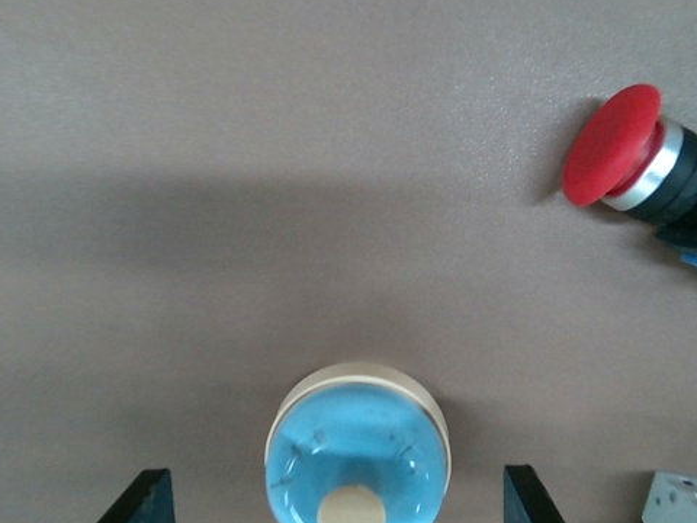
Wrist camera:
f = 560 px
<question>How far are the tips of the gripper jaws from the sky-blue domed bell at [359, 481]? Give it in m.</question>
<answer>0.007 meters</answer>
